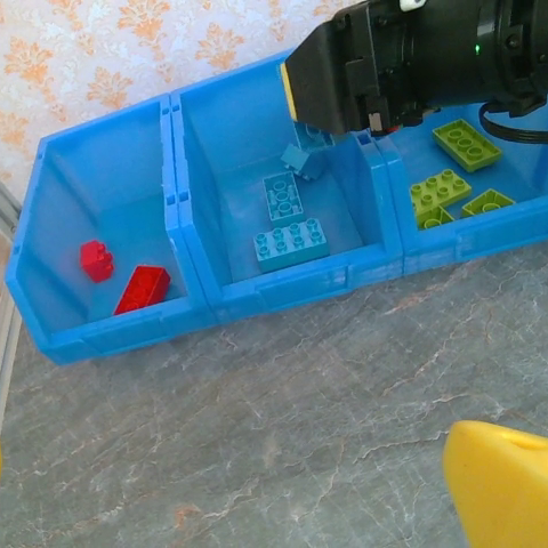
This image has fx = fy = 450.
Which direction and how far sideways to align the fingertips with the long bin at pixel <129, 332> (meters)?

0.08 meters left

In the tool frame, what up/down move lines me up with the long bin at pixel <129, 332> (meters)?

0.14 meters down

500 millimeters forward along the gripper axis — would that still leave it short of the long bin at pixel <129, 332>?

no

